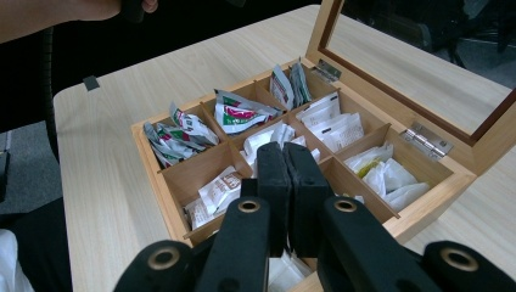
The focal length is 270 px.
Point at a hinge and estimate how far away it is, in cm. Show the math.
Pixel: (418, 135)
Edge pixels: (420, 149), (431, 133)
Apparent size = sqrt((431 - 420)^2 + (149 - 133)^2) = 19 px
Real size ≈ 1.8 cm
Depth = focal length * real size / apparent size = 270 * 1.8 / 19 = 25.6 cm
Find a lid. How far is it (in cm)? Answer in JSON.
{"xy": [435, 95], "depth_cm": 23.5}
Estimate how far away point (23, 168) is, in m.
1.18
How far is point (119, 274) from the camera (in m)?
0.25
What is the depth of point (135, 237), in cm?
27.5
